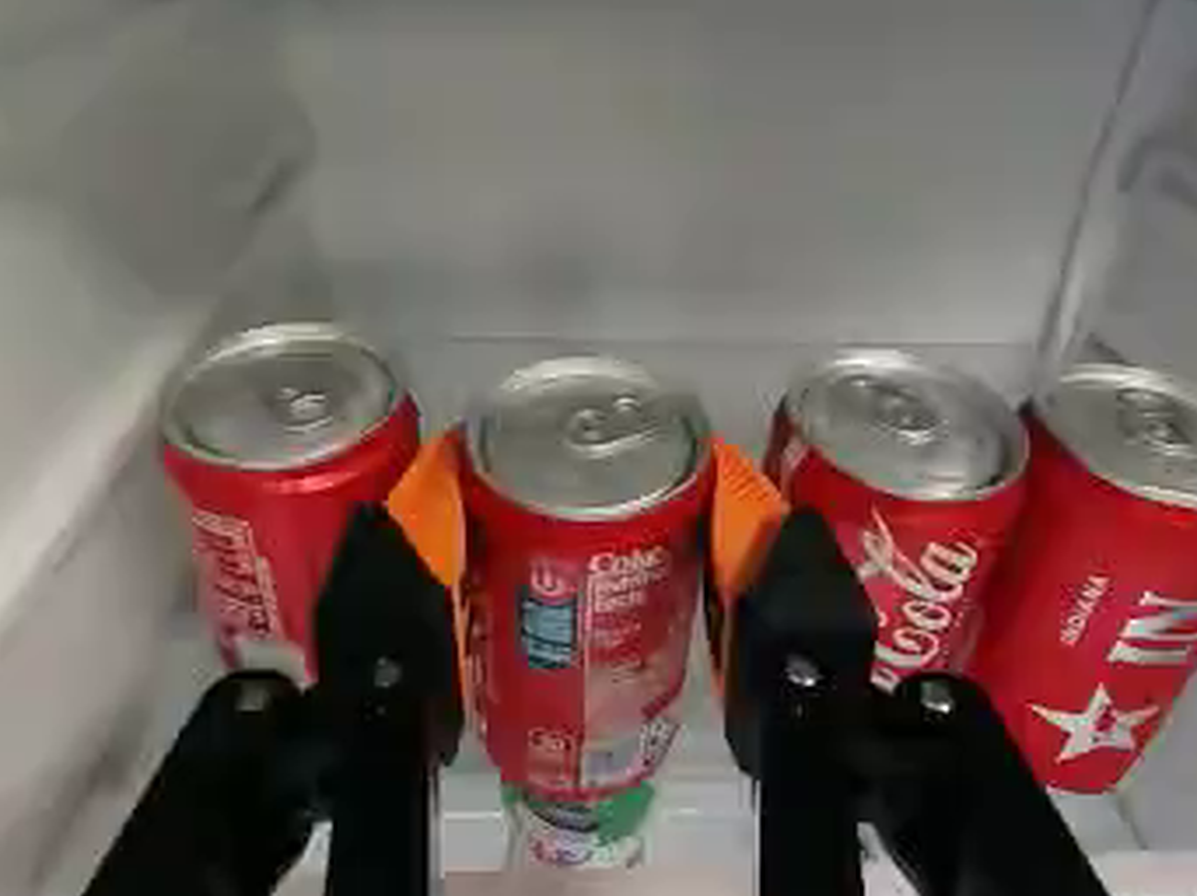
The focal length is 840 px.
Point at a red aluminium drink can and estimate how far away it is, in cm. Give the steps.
Location: (894, 446)
Edges: (845, 350), (979, 619)
Apparent size = sqrt((979 - 845)^2 + (619 - 350)^2) = 301 px
Actual size ≈ 6.8 cm
Depth = focal length * actual size / apparent size = 840 * 6.8 / 301 = 19.0 cm
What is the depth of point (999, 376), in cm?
43.2
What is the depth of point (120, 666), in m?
0.216
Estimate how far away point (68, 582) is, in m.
0.192
